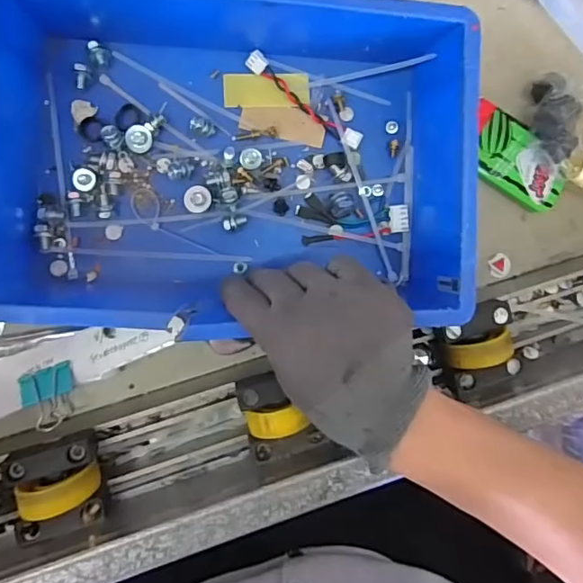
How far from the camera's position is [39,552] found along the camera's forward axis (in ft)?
1.09

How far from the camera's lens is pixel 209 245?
36.5cm

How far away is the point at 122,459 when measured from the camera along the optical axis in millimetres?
362

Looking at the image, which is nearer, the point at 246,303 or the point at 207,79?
the point at 246,303

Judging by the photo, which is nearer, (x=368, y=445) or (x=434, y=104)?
(x=368, y=445)

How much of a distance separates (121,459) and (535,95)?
0.41 metres

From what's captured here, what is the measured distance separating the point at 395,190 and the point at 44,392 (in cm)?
28.5

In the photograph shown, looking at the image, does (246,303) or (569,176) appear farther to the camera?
(569,176)

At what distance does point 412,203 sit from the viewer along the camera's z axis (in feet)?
1.26

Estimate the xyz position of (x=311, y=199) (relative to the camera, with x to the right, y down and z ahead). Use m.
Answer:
(0.015, -0.073, 0.374)

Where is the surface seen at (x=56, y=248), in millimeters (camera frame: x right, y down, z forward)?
(-163, -33, 350)

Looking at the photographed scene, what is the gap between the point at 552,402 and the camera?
0.34 meters

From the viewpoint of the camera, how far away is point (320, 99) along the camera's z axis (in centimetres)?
36.0

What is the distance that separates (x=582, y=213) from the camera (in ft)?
1.37

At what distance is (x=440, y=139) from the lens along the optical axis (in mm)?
342

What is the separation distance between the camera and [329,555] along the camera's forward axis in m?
0.36

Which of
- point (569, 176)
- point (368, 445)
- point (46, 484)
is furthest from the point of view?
point (569, 176)

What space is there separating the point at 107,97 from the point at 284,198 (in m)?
0.15

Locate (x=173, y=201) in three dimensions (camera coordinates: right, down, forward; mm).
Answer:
(-86, -69, 360)

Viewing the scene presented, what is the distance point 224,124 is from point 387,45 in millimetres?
132

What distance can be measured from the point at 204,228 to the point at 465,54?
0.693ft

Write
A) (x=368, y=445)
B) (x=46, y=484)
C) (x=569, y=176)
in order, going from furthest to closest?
(x=569, y=176), (x=46, y=484), (x=368, y=445)

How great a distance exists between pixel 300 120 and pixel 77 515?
0.972 feet
